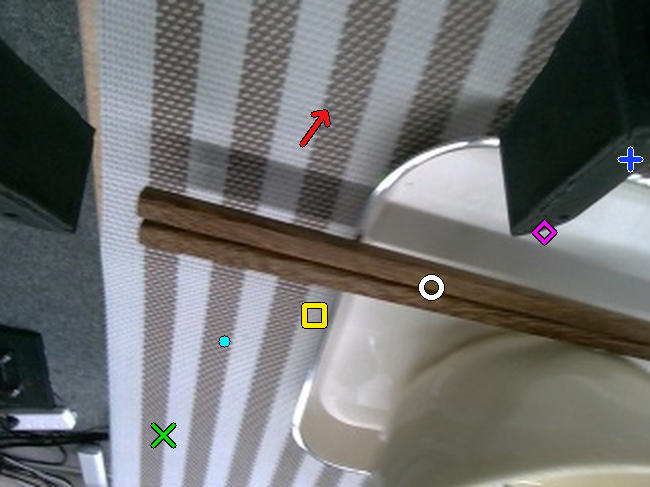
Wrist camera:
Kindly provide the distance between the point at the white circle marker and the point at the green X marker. Around 16.3 centimeters, point to point.
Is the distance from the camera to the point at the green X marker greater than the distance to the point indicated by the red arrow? yep
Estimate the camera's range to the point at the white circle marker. It's roughly 12.1 centimeters from the lens.
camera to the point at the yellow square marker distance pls 16.4 centimeters or so.
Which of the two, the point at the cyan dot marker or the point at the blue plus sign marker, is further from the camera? The point at the cyan dot marker, it's more distant.
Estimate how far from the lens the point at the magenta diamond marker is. About 13.6 centimeters.
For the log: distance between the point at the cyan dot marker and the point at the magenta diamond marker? Looks like 12.3 centimeters.
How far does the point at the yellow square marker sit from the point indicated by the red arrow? It's about 7.6 centimeters.
